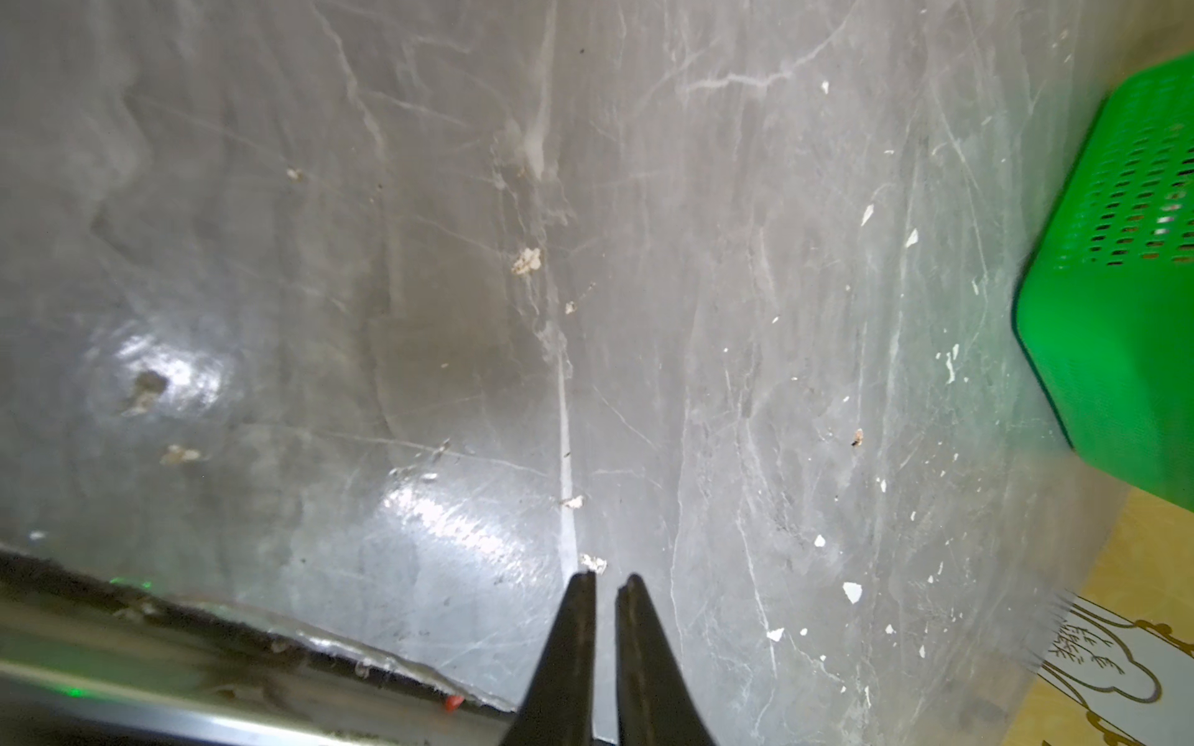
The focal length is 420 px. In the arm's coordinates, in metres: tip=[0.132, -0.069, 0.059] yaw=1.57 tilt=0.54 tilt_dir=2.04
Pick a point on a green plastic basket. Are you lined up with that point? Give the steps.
Green plastic basket: pixel (1088, 312)
Spot straight below the gripper: (525, 487)
Error right in the image: about 0.359 m
Error up in the image: about 0.036 m
Image right, in the arm's axes = (cos(yaw), sin(yaw)) = (cos(1.57), sin(1.57)) = (0.001, 1.000)
Image up, in the arm's axes = (-sin(yaw), cos(yaw)) = (-1.000, 0.001)
Move = error right * image right + error up * image up = 0.359 * (0.001, 1.000) + 0.036 * (-1.000, 0.001) = (-0.036, 0.359) m
Goal = tip + move = (0.132, -0.069) + (-0.036, 0.359) = (0.096, 0.290) m
Length of the move = sqrt((-0.036)^2 + 0.359^2) = 0.361 m
Lined up (within 0.02 m)? 0.361 >= 0.02, so no
